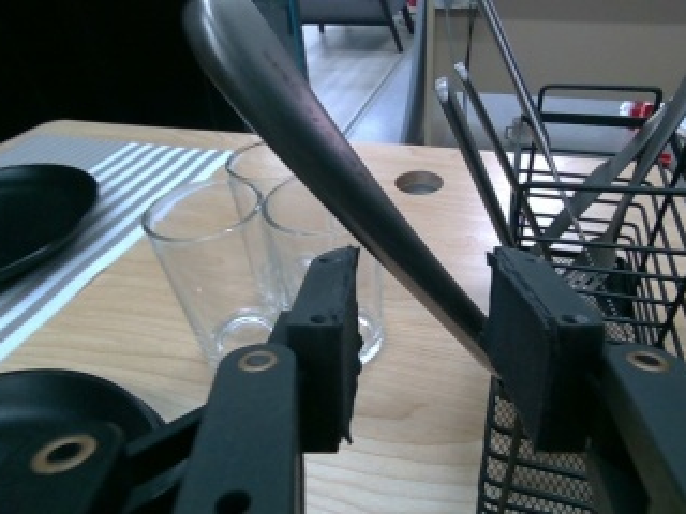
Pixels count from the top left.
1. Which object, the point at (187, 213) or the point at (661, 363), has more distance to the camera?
The point at (187, 213) is further away.
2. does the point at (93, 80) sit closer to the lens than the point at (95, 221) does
No.
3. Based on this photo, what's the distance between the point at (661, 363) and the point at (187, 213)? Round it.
approx 26 centimetres
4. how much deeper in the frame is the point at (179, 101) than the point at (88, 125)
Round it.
88 centimetres more distance.
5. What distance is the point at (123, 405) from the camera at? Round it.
The camera is 25 centimetres from the point at (123, 405).
